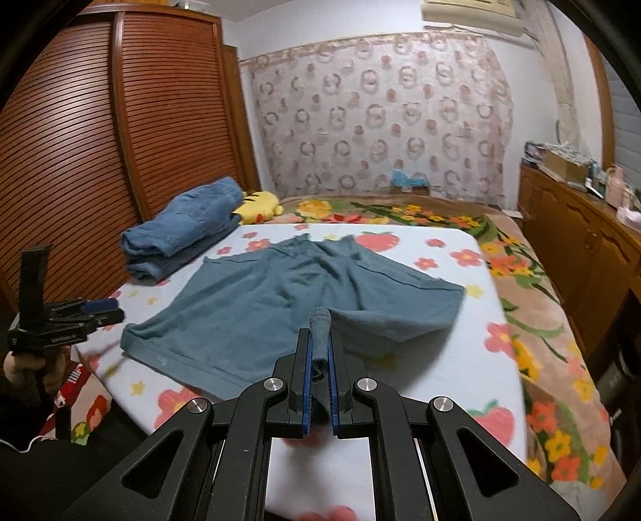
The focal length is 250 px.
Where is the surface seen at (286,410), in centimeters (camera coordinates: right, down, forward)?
(-1.0, 4.3, 7.2)

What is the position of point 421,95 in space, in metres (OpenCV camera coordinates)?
(0.802, -1.405, 1.509)

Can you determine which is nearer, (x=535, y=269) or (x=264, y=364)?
(x=264, y=364)

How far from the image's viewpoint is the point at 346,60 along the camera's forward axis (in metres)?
1.506

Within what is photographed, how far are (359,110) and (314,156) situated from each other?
591 mm

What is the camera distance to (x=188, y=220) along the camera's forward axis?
1.416 feet

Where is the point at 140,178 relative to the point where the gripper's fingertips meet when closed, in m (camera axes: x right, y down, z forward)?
(-0.688, -0.403, 0.617)

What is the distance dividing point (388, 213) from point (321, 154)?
1.111 metres

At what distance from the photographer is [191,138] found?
3.128ft

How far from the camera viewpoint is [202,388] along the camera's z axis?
189 mm

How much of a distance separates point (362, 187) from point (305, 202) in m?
0.846

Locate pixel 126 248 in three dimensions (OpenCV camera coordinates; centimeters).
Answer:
(-34.9, -4.6, 36.0)

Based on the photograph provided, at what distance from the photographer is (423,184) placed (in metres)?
1.791

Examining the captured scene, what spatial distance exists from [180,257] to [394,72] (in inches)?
81.05

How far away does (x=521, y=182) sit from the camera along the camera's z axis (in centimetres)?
149.9

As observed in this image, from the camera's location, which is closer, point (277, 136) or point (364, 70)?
point (364, 70)

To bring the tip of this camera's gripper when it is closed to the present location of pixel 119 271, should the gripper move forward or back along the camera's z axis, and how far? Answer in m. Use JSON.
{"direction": "forward", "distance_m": 0.592}

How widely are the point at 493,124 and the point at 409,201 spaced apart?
1.128 meters

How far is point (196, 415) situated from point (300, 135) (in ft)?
7.723

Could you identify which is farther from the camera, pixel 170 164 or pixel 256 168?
pixel 256 168

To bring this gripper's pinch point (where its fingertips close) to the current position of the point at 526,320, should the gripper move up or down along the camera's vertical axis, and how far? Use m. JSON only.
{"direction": "down", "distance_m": 0.095}

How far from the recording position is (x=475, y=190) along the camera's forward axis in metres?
1.739

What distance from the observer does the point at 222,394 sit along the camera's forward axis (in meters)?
0.185

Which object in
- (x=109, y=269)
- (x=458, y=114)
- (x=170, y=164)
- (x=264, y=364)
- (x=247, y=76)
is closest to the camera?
(x=264, y=364)

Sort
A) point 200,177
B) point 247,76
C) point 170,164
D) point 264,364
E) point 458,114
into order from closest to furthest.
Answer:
point 264,364 → point 170,164 → point 200,177 → point 458,114 → point 247,76

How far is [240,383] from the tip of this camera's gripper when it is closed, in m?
0.108

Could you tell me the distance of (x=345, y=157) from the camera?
6.651ft
